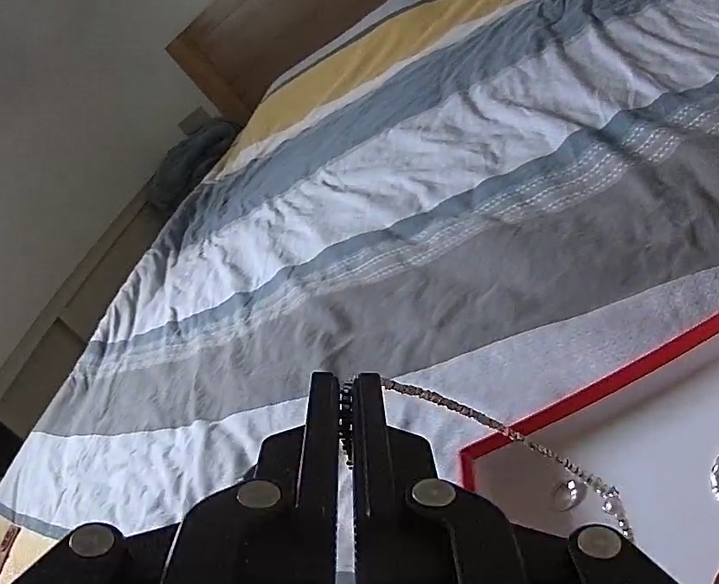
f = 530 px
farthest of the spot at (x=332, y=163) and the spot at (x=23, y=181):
spot at (x=23, y=181)
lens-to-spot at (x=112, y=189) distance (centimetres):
201
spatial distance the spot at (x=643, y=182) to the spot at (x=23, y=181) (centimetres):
196
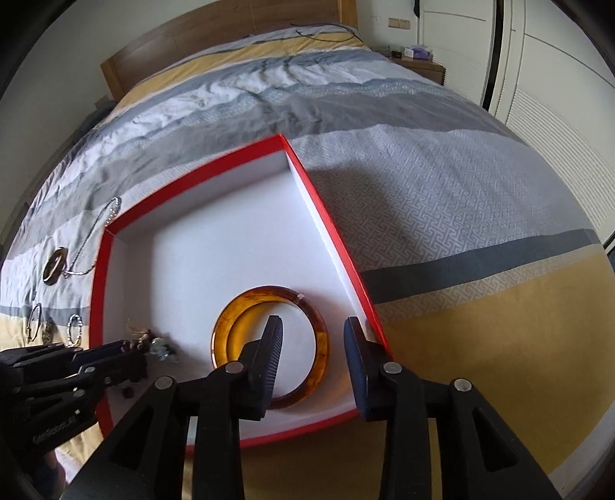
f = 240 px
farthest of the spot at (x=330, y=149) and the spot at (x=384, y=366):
spot at (x=330, y=149)
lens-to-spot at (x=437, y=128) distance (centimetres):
24
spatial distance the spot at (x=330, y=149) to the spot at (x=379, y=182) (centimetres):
7
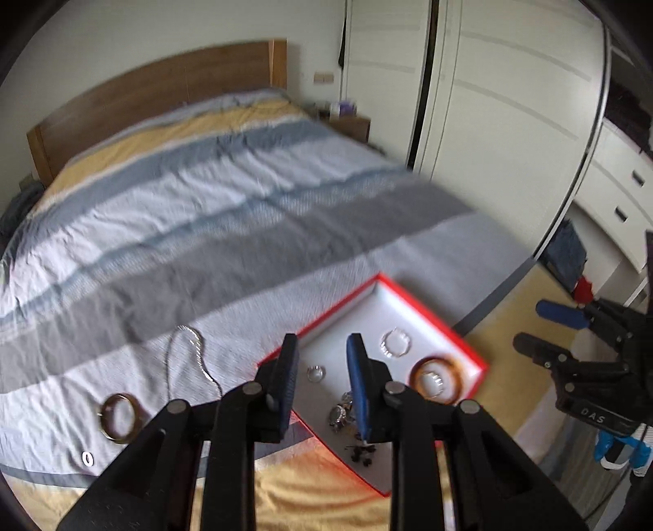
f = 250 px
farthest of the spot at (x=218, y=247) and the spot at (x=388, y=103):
spot at (x=388, y=103)
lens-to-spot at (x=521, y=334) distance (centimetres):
15
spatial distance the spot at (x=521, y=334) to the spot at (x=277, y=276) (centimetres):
32
